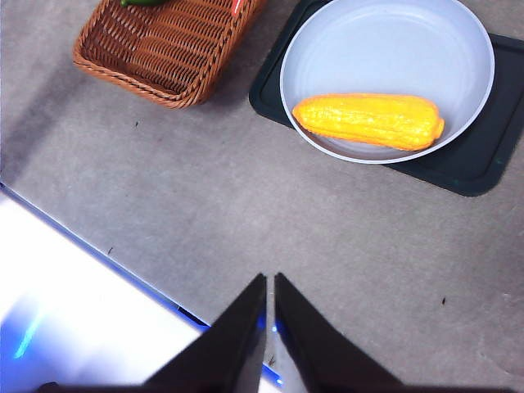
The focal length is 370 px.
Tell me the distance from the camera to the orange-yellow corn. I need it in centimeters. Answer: 33.0
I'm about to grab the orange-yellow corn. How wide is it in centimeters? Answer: 4.5
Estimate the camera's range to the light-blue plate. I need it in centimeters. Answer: 39.6
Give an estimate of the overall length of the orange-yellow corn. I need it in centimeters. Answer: 14.0
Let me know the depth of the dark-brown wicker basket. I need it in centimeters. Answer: 46.9
